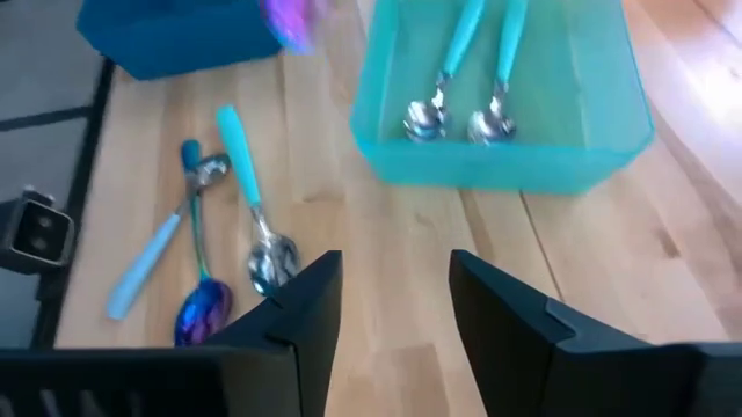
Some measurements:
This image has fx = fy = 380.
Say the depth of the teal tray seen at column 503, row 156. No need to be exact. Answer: 24 cm
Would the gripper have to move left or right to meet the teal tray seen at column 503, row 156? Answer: right
